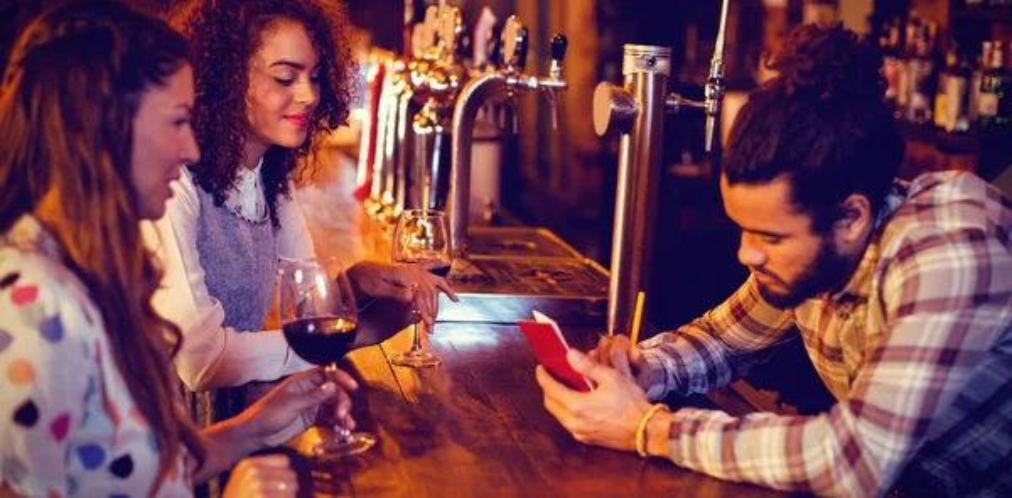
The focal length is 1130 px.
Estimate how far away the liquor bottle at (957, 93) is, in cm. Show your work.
Opposite edges: (957, 55), (956, 132)
Physical span ~ 29.8 cm
Span in pixels = sqrt((957 - 956)**2 + (132 - 55)**2) = 77 px
Depth = focal length * physical span / span in pixels = 1130 * 29.8 / 77 = 437.3 cm
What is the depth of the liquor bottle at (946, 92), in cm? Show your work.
Opposite edges: (952, 43), (947, 130)
Physical span ~ 35.4 cm
Span in pixels = sqrt((952 - 947)**2 + (130 - 43)**2) = 87 px
Depth = focal length * physical span / span in pixels = 1130 * 35.4 / 87 = 459.8 cm
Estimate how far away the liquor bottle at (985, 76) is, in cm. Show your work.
Opposite edges: (990, 40), (983, 123)
Physical span ~ 31.6 cm
Span in pixels = sqrt((990 - 983)**2 + (123 - 40)**2) = 83 px
Depth = focal length * physical span / span in pixels = 1130 * 31.6 / 83 = 430.2 cm
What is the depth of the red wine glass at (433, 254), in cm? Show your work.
Opposite edges: (423, 208), (422, 366)
Physical span ~ 29.2 cm
Span in pixels = sqrt((423 - 422)**2 + (366 - 208)**2) = 158 px
Depth = focal length * physical span / span in pixels = 1130 * 29.2 / 158 = 208.8 cm
